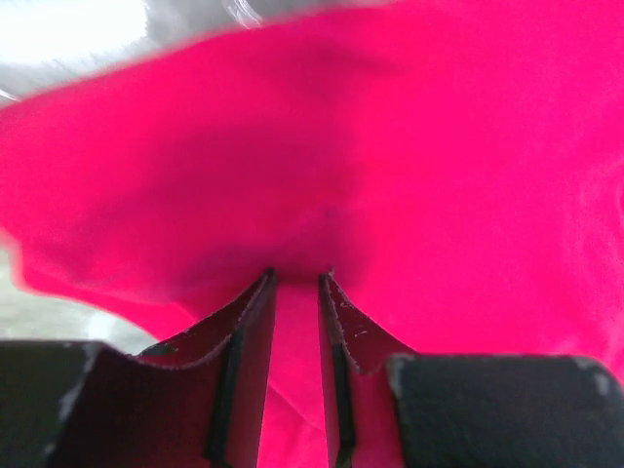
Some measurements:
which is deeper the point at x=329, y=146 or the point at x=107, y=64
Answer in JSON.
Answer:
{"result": "point at x=329, y=146"}
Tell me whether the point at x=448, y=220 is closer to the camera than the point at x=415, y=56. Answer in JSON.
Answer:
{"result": false}
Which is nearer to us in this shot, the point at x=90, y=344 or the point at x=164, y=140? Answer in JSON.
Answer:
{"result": "point at x=90, y=344"}
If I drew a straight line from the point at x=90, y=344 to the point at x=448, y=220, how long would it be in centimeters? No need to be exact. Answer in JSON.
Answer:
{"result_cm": 14}
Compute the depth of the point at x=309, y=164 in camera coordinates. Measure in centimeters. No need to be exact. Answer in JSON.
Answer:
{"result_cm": 13}
